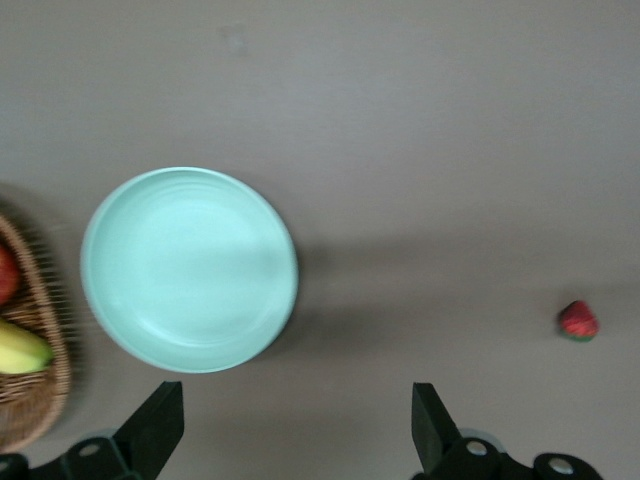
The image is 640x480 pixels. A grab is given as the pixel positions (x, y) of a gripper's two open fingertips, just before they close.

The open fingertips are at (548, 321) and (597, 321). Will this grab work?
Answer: Yes

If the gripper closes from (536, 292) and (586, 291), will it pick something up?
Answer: No

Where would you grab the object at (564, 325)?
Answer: [[541, 320], [604, 320]]

